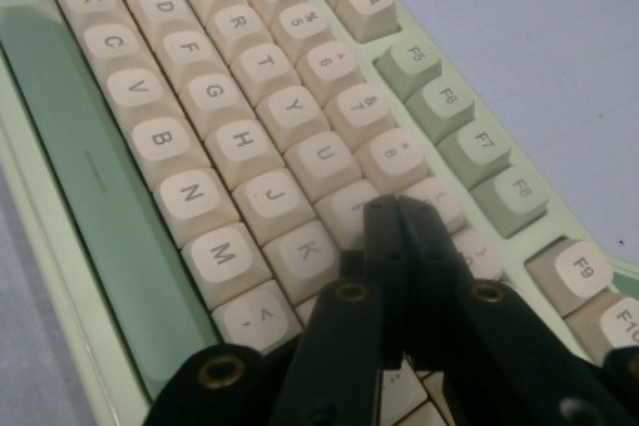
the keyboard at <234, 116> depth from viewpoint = 11.6 centimeters
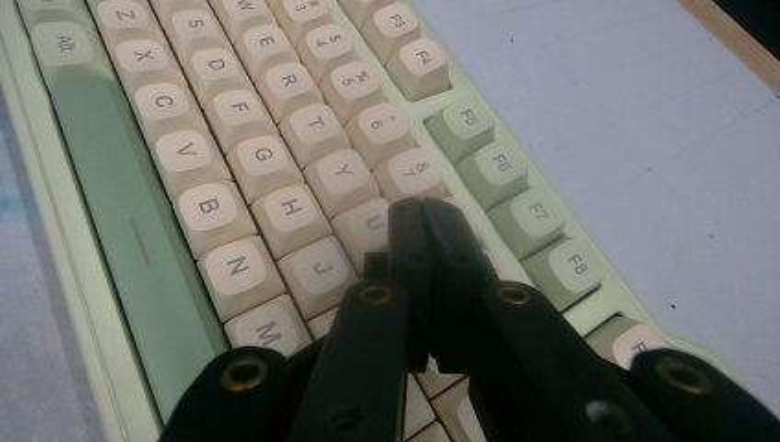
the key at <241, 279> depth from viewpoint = 9.9 centimeters
